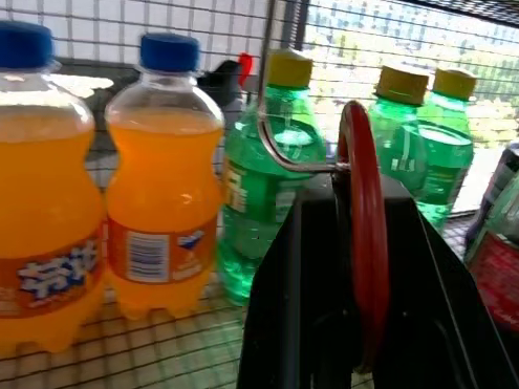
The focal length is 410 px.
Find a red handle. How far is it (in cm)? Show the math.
Location: (362, 170)
Endpoints: (352, 101), (378, 348)
Span in pixels = √((378 − 352)² + (348 − 101)²) = 248 px
Real span ≈ 4.1 cm
Distance = focal length × real span ÷ span in pixels = 410 × 4.1 ÷ 248 = 6.8 cm
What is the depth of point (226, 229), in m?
0.24
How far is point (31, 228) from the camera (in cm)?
17.8
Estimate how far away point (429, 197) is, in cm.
29.5
